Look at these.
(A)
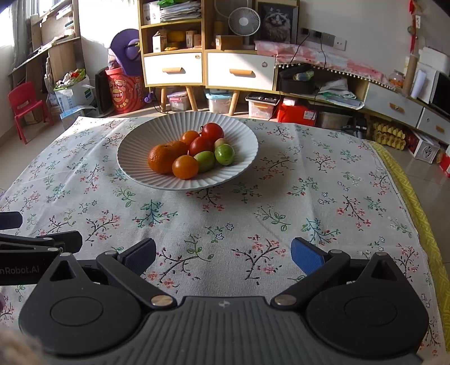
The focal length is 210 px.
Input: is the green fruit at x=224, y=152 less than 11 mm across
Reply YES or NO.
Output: NO
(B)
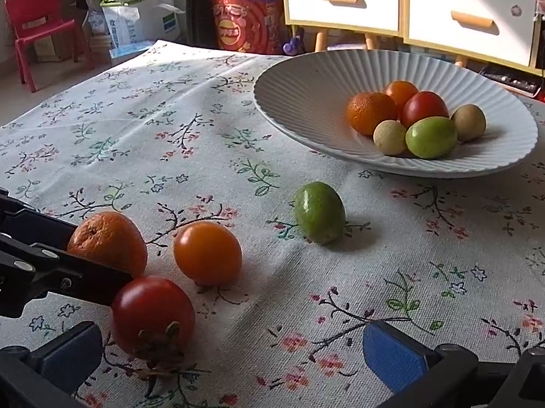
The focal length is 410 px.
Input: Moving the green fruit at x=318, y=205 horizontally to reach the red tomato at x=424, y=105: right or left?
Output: right
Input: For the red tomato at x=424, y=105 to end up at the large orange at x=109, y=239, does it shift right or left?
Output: left
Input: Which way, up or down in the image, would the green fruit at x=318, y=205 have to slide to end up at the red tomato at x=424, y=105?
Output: up
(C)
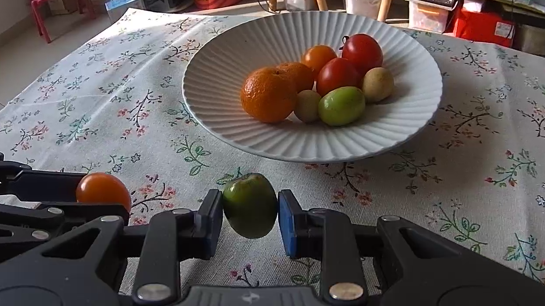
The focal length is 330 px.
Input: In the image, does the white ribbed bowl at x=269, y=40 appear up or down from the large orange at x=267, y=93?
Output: up
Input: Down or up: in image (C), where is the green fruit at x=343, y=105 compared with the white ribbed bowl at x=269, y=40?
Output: down
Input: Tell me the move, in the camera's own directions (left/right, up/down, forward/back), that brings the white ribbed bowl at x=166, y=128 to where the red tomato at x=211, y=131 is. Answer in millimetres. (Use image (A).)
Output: 83 mm to the right, 19 mm down and 39 mm back
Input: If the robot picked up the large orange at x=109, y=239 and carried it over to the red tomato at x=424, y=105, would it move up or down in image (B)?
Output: up
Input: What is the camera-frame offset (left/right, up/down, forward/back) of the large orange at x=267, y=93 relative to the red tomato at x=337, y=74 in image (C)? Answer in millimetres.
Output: 55 mm to the left, 17 mm down and 17 mm back
